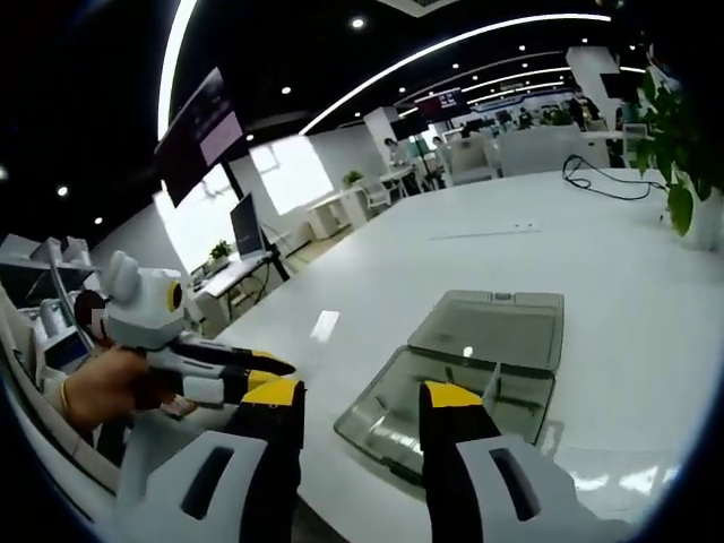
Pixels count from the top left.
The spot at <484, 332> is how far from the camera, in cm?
Approximately 23.2 cm.

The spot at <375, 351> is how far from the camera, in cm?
Approximately 32.6 cm.

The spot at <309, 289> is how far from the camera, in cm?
Approximately 65.3 cm.

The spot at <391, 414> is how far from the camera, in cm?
Approximately 22.1 cm.

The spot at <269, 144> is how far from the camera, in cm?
Approximately 453.0 cm.

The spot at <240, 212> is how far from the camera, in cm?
Approximately 89.8 cm.

